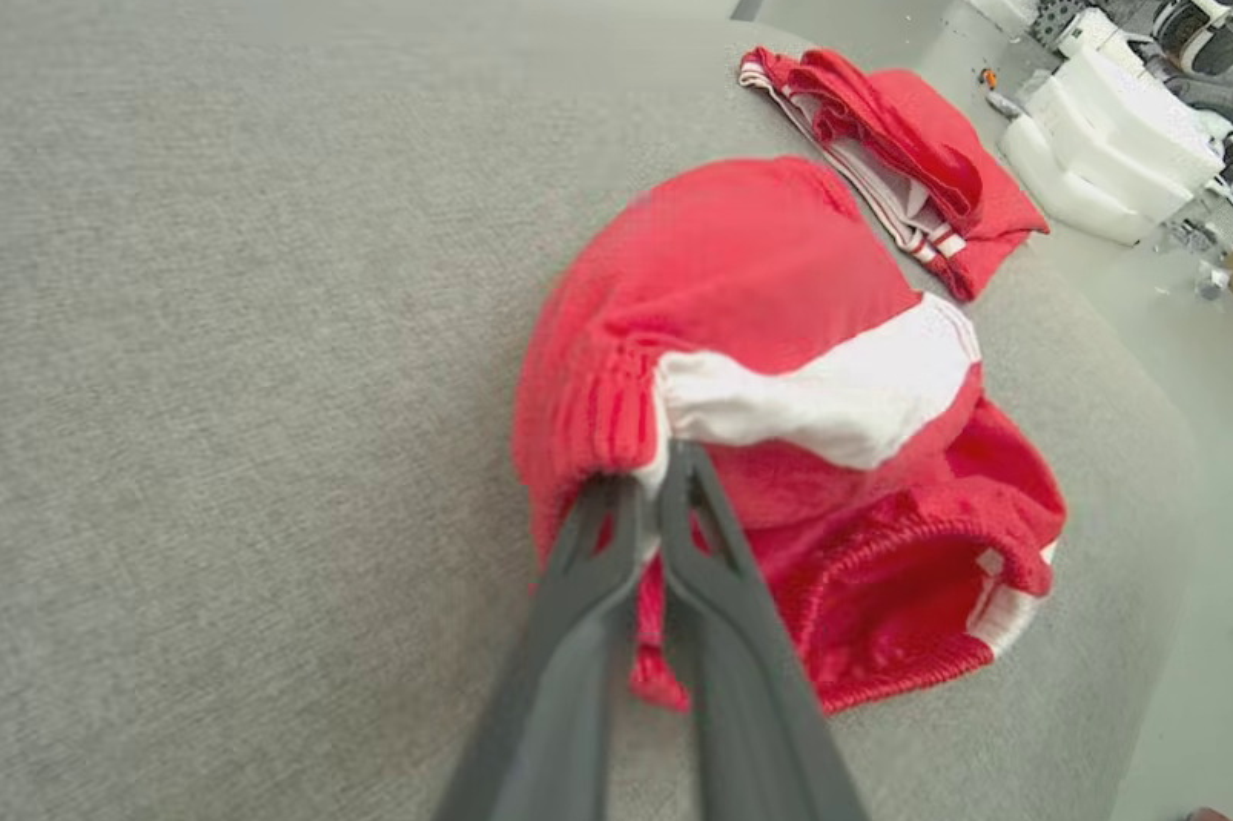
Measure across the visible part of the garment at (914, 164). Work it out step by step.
Real span ≈ 18.0 cm
Edges: (806, 52), (1005, 257)
Span in the image = √((1005 - 806)² + (257 - 52)²) = 286 px
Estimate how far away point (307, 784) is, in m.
0.152
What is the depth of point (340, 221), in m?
0.241
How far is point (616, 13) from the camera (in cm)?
46.3
